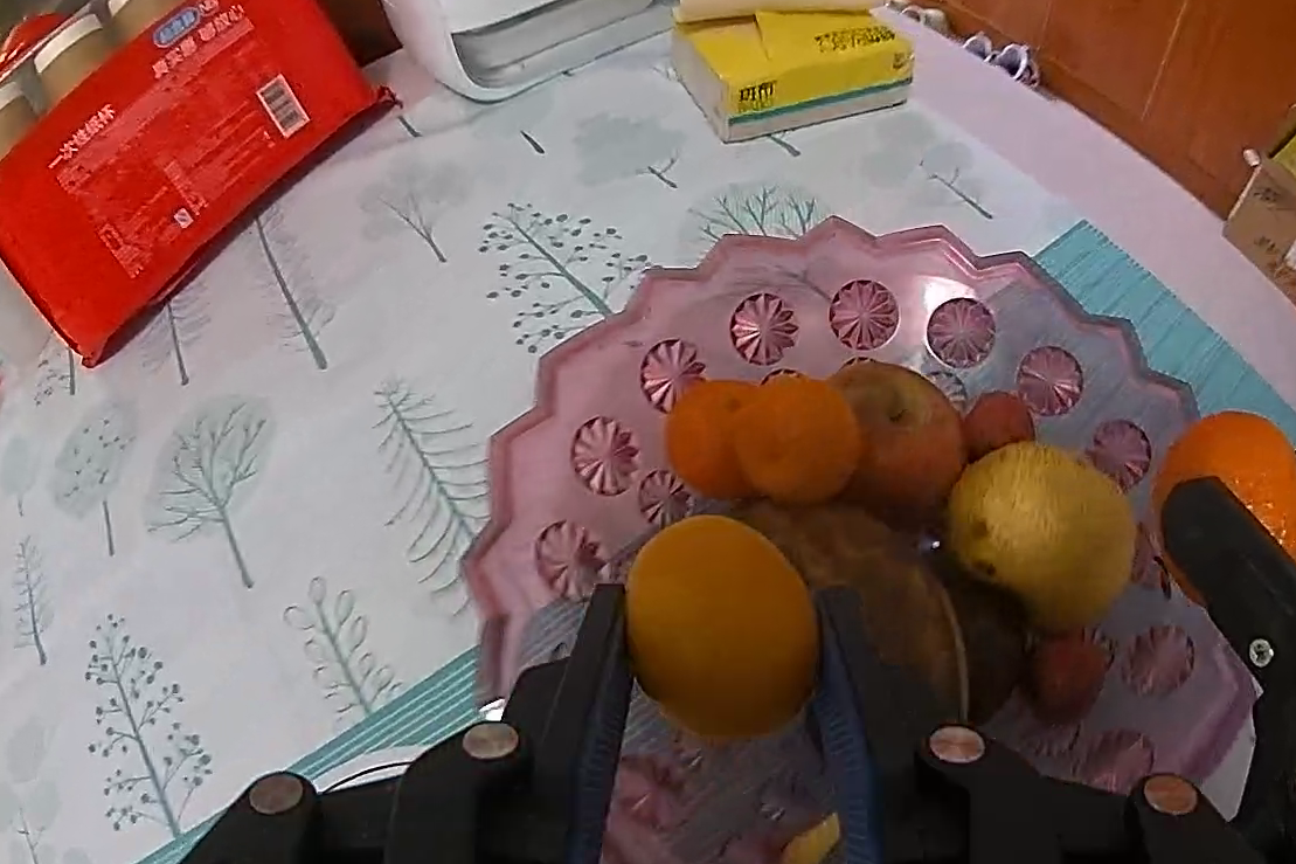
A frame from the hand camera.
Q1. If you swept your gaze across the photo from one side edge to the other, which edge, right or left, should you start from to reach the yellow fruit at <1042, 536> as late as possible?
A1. left

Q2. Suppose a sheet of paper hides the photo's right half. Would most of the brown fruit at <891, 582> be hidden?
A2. yes

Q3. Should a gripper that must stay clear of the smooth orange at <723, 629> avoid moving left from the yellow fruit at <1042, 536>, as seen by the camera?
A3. yes

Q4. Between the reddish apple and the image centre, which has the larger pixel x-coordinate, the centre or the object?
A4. the object

